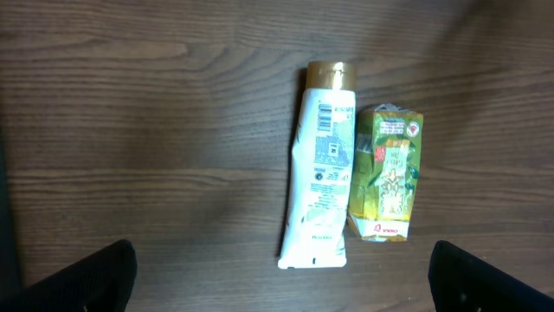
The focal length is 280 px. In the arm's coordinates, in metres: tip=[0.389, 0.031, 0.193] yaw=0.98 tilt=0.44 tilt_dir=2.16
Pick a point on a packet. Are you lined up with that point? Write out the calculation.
Packet: pixel (385, 173)
Where the gripper would land: (243, 179)
Gap right in the image ≈ 0.127 m
Gap up in the image ≈ 0.010 m
Image right, in the arm's axes = (cos(yaw), sin(yaw)) = (cos(0.98), sin(0.98)) = (0.557, 0.830)
Image up, in the arm's axes = (-sin(yaw), cos(yaw)) = (-0.830, 0.557)
Move = gap right × image right + gap up × image up = 0.127 × (0.557, 0.830) + 0.010 × (-0.830, 0.557) = (0.062, 0.111) m
Target = tip + move = (0.389, 0.031) + (0.062, 0.111) = (0.451, 0.142) m
Length of the move = √(0.062² + 0.111²) = 0.127 m
Lined up (within 0.02 m)? 0.127 ≥ 0.02, so no
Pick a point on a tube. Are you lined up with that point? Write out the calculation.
Tube: pixel (312, 250)
Where the gripper would land: (243, 179)
Gap right in the image ≈ 0.068 m
Gap up in the image ≈ -0.071 m
Image right, in the arm's axes = (cos(yaw), sin(yaw)) = (cos(0.98), sin(0.98)) = (0.557, 0.830)
Image up, in the arm's axes = (-sin(yaw), cos(yaw)) = (-0.830, 0.557)
Move = gap right × image right + gap up × image up = 0.068 × (0.557, 0.830) + (-0.071) × (-0.830, 0.557) = (0.097, 0.017) m
Target = tip + move = (0.389, 0.031) + (0.097, 0.017) = (0.486, 0.048) m
Length of the move = √(0.097² + 0.017²) = 0.098 m
Lined up (within 0.02 m)? 0.098 ≥ 0.02, so no
